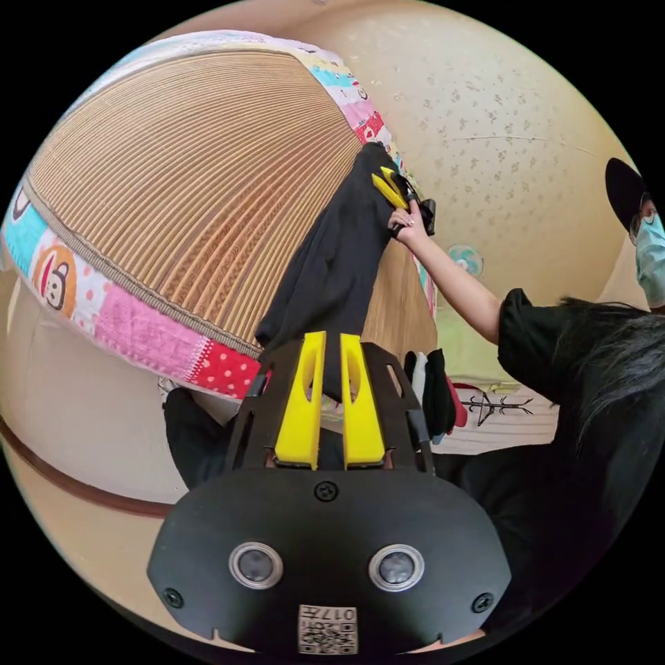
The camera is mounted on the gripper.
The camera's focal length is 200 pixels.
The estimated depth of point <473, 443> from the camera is 1.93 m.
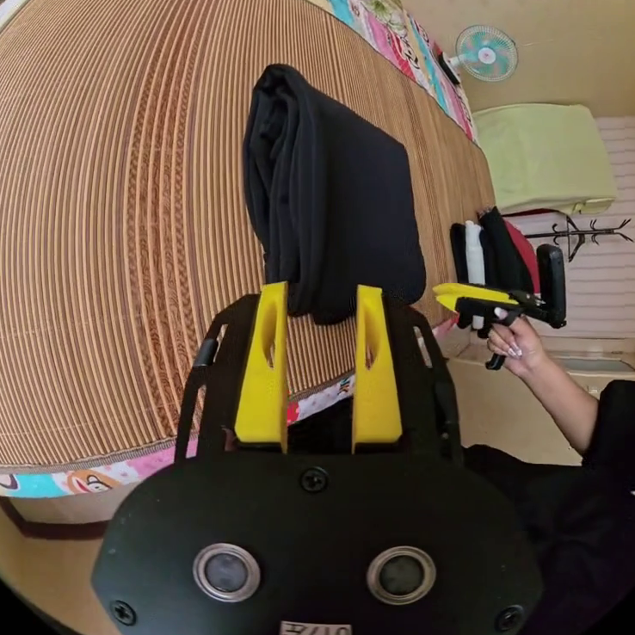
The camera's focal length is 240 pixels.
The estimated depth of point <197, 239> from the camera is 0.23 m.
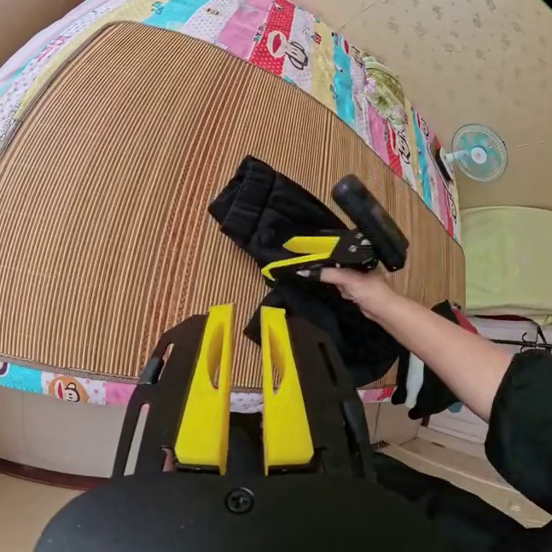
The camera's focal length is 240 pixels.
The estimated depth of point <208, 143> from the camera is 0.45 m.
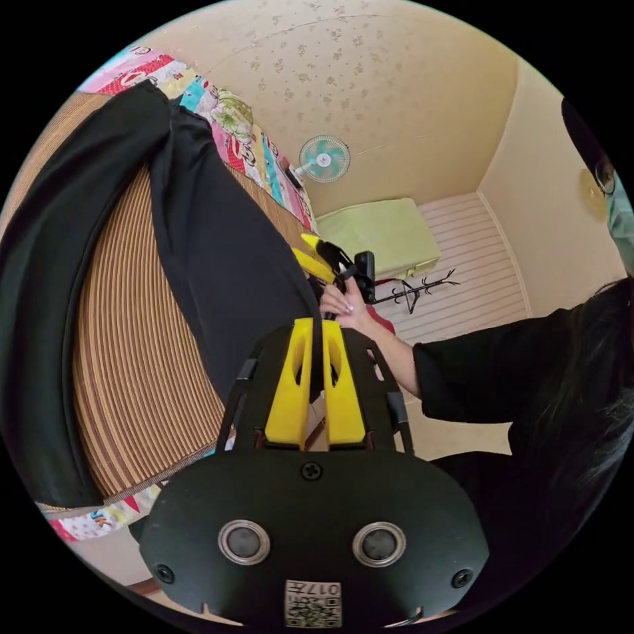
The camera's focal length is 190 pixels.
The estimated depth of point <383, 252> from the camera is 2.02 m.
